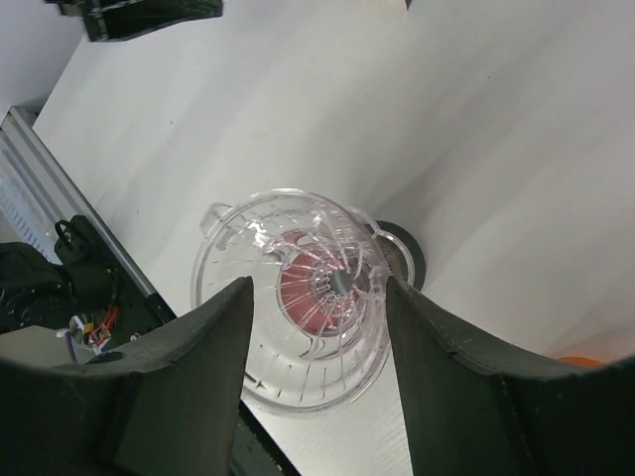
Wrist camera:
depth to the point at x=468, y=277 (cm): 34.3
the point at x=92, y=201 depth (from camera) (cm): 51.1
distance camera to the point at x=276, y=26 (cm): 40.3
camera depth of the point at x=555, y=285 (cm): 31.8
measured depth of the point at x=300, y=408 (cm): 18.1
